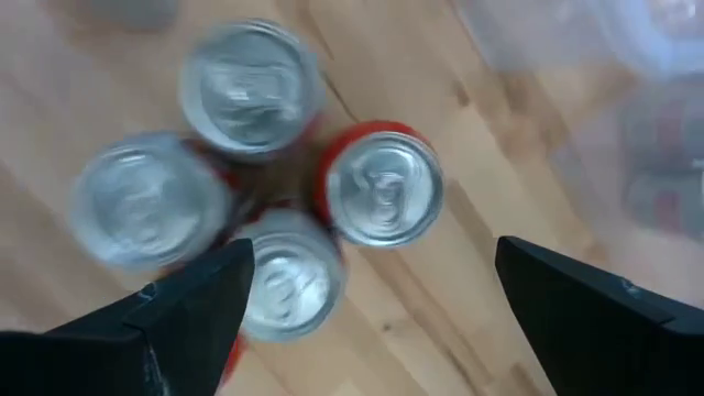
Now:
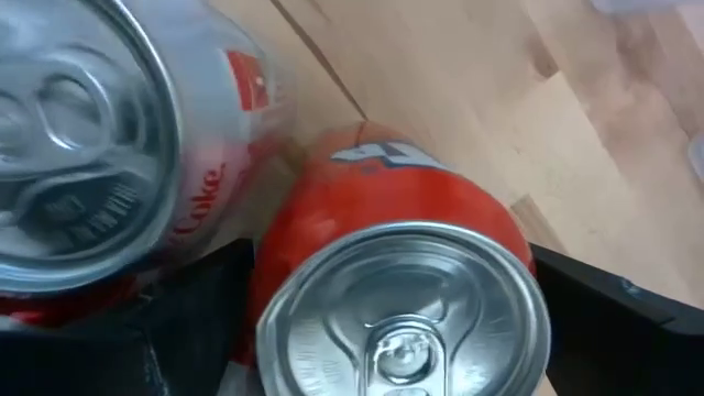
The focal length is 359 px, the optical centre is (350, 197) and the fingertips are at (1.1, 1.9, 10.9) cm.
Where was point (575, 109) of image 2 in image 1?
[482, 125]
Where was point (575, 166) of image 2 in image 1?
[484, 163]
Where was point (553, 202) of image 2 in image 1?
[470, 184]
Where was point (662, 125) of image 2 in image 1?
[534, 141]
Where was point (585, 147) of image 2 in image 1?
[488, 152]
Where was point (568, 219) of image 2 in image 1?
[481, 195]
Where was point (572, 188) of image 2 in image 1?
[483, 177]
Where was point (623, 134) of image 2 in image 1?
[511, 145]
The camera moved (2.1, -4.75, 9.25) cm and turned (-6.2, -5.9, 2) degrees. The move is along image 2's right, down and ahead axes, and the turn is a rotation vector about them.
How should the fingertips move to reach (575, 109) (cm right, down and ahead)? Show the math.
Match in image 1: (482, 125)
Lens distortion: small
Corrected for the turn = (482, 125) rotated by (6.2, 5.9, -2) degrees = (527, 74)
Parallax in x = 527 − 575 = -48 px
Pixels from centre = 527 − 350 = 177 px
Depth = (focal length × move right − pixels from centre × move ahead) / parallax = (359 × 2.1 − 177 × 9.25) / (-48) = (753.9 − 1637.25) / (-48) = -883.35 / (-48) = 18.4 cm
Right of the camera ≈ 11.7 cm
Down from the camera ≈ -4.6 cm
From the fingertips = (right, down, depth) − fingertips = (11.7, -4.6, 18.4) − (1.1, 1.9, 10.9) = (10.6, -6.5, 7.5) cm
Is that point where the fingertips would close? no
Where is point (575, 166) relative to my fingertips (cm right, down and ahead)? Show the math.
Match in image 1: (484, 163)
Lens distortion: small
Corrected for the turn = (484, 163) rotated by (6.2, 5.9, -2) degrees = (529, 115)
Parallax in y = 115 − 166 = -51 px
Pixels from centre = 115 − 197 = -82 px
Depth = (focal length × move down − pixels from centre × move ahead) / parallax = (359 × (-4.75) − (-82) × 9.25) / (-51) = (-1705.25 − (-758.5)) / (-51) = -946.75 / (-51) = 18.6 cm
Right of the camera ≈ 11.8 cm
Down from the camera ≈ -1.6 cm
From the fingertips = (right, down, depth) − fingertips = (11.8, -1.6, 18.6) − (1.1, 1.9, 10.9) = (10.7, -3.5, 7.7) cm
Is that point where the fingertips would close? no
